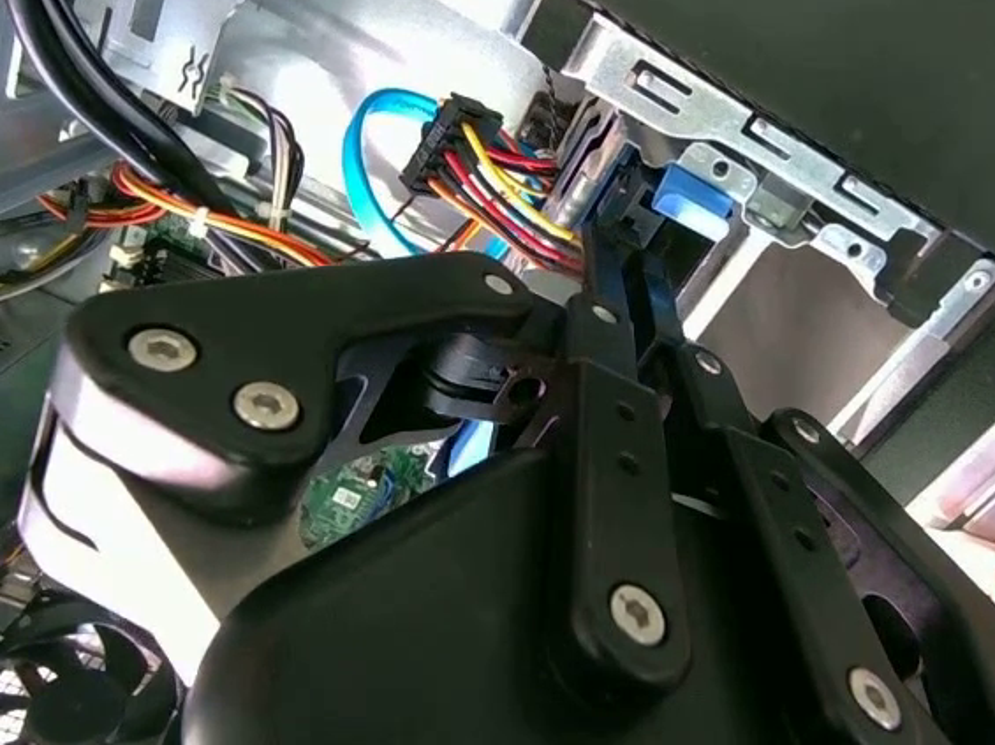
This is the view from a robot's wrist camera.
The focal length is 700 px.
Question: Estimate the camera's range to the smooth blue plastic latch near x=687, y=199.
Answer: 144 mm

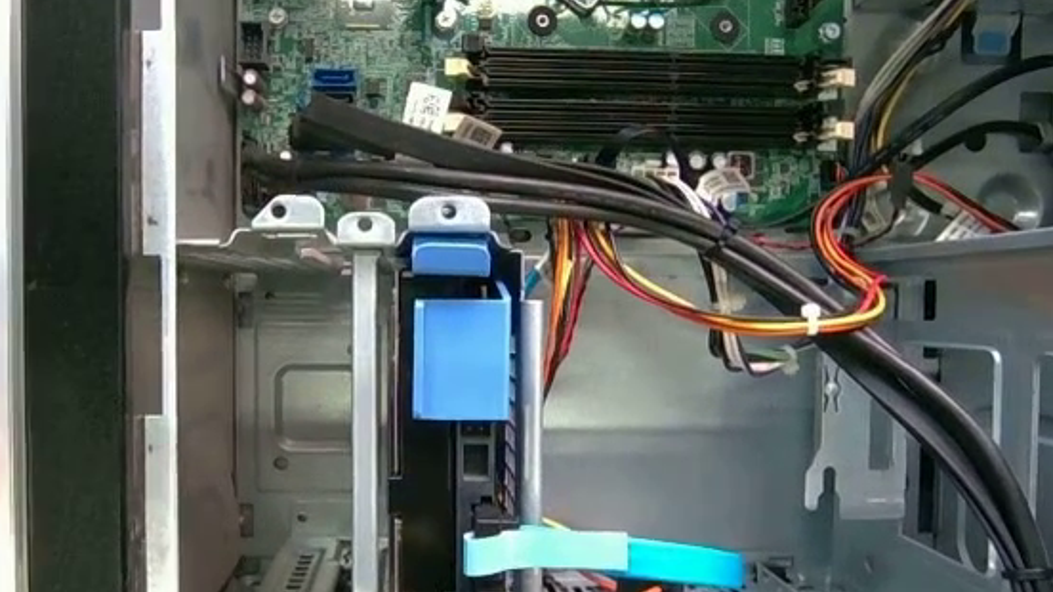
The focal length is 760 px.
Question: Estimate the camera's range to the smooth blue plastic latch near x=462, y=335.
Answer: 162 mm

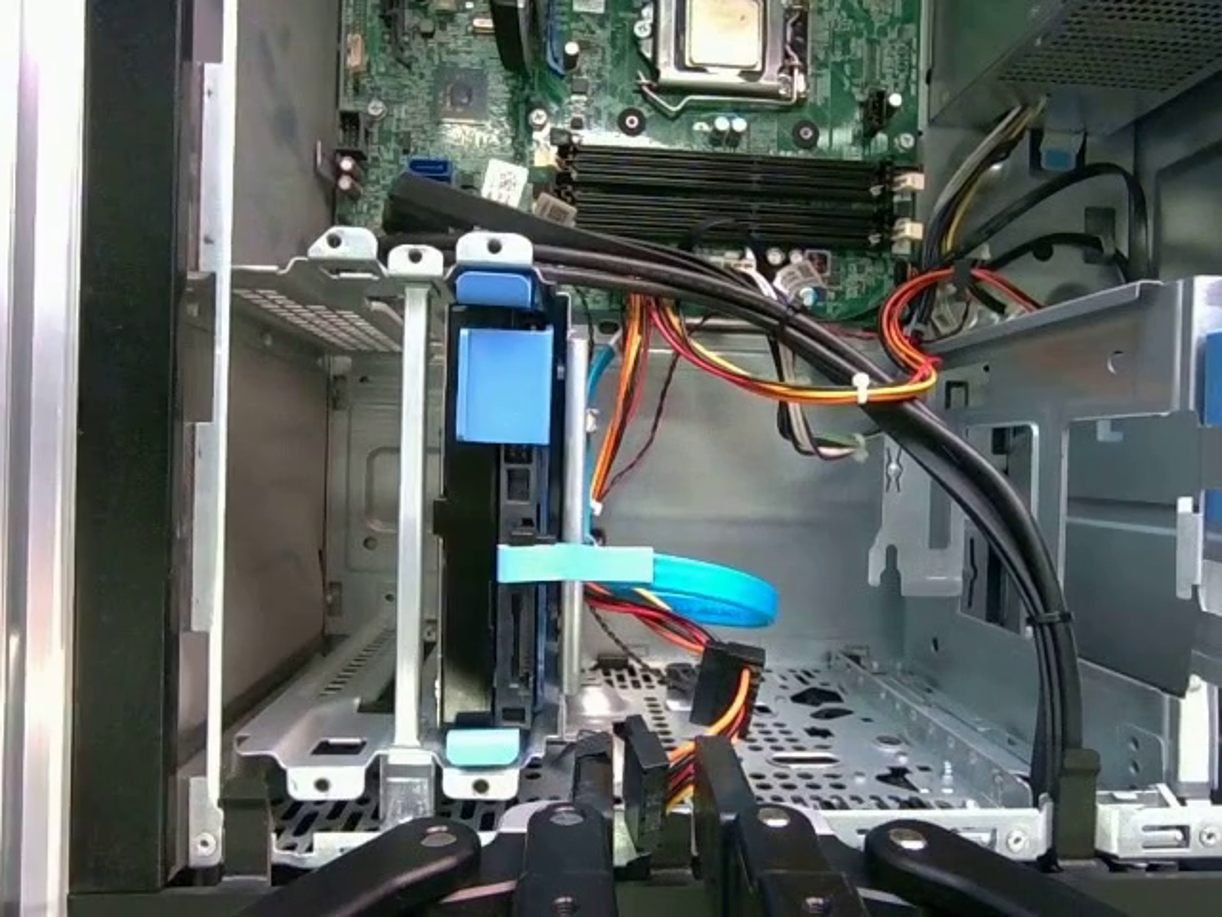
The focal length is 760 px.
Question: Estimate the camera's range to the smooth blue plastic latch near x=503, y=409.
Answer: 173 mm

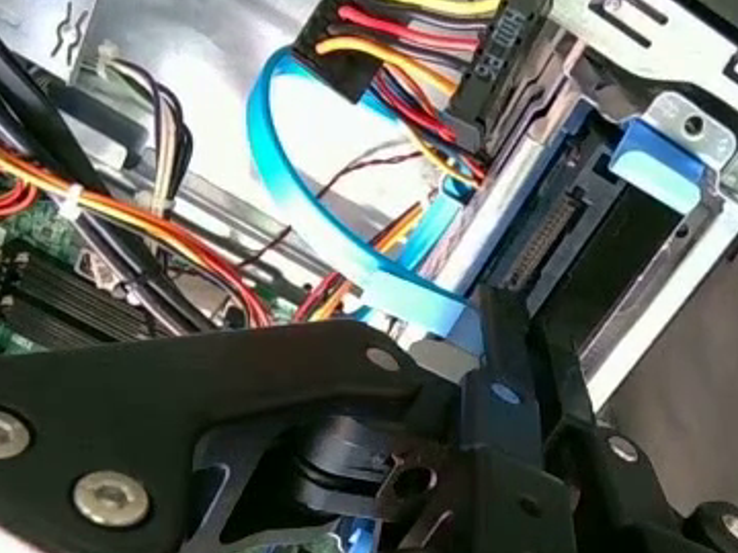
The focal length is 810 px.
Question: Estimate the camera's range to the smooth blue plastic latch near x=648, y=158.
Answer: 141 mm

